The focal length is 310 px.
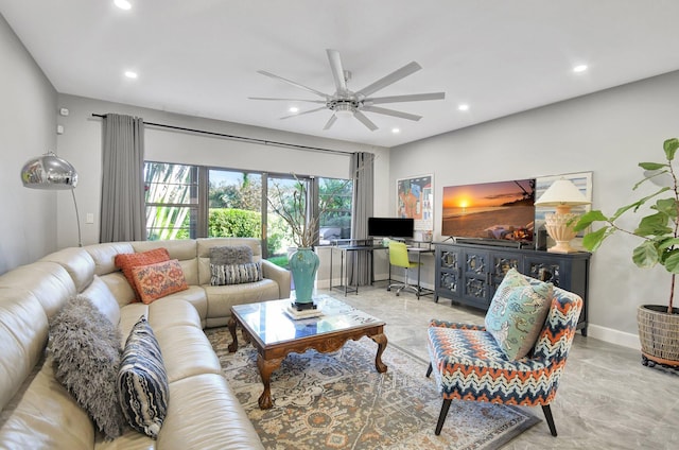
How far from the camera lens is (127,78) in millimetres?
3148

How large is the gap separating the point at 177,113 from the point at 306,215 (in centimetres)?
239

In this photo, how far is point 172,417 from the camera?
1263 millimetres

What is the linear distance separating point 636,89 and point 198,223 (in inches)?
204

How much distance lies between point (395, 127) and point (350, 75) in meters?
1.96

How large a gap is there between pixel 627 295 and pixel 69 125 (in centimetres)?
624

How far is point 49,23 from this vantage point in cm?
228

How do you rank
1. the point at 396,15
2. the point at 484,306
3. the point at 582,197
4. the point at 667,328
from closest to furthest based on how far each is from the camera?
1. the point at 396,15
2. the point at 667,328
3. the point at 582,197
4. the point at 484,306

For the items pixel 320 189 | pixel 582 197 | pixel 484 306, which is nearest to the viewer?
pixel 582 197

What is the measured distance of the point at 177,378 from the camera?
1555 mm

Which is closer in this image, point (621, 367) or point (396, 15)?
point (396, 15)

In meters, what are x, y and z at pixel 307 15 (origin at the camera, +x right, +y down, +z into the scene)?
(-0.22, -1.42, 2.14)

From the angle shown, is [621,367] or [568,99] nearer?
[621,367]

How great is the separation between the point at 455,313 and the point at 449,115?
259 cm

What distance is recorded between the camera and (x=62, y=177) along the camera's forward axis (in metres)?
2.12

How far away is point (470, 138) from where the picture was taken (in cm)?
465

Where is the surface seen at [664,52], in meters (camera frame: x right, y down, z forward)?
(2.59, -1.37, 2.51)

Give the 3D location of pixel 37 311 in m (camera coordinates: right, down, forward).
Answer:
(-1.20, 0.34, 1.25)

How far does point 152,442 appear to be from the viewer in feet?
3.77

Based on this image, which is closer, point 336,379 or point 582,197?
point 336,379

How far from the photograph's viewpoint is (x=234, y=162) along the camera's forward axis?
15.2 ft

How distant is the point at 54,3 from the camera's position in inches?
81.4

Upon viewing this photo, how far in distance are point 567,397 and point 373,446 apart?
1486 mm
